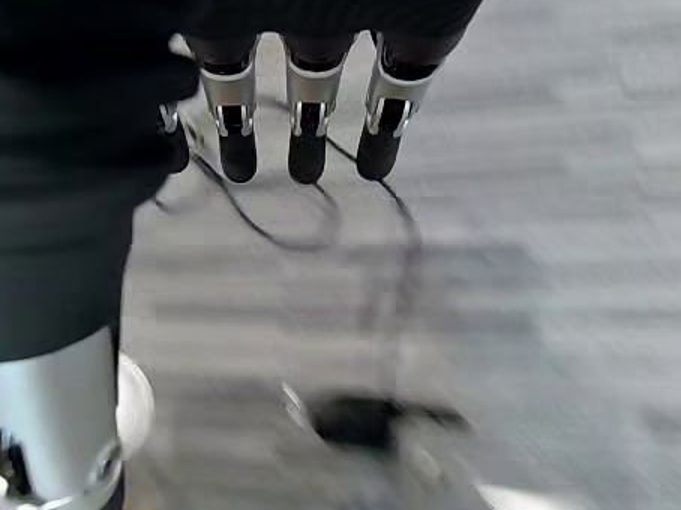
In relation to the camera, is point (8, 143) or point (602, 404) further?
point (602, 404)

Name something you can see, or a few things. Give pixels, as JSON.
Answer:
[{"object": "grey floor", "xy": [600, 209]}]

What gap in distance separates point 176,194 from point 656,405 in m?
0.69

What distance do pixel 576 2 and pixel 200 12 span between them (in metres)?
0.82

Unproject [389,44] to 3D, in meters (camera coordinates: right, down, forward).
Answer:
(0.010, -0.047, 0.112)

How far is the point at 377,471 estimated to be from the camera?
0.60 m

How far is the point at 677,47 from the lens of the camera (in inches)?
27.88

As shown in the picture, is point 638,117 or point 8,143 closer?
point 8,143

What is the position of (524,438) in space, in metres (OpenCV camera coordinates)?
(0.219, 0.222, 0.592)

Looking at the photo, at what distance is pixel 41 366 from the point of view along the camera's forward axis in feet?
0.19

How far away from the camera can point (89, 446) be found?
0.263 ft

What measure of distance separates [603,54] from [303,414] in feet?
2.07

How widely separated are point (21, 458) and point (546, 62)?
786 millimetres

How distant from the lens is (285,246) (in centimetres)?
69.4

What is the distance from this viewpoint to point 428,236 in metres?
0.67

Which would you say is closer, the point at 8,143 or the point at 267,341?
the point at 8,143

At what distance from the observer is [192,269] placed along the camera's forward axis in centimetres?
69.9

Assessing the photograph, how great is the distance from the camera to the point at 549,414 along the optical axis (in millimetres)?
597
